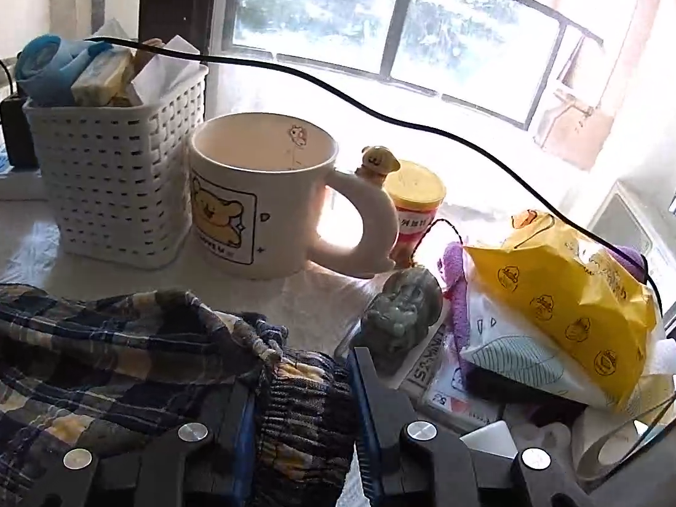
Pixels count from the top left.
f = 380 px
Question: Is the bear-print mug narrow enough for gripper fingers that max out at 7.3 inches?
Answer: yes

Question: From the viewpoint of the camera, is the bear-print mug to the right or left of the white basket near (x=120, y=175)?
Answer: right

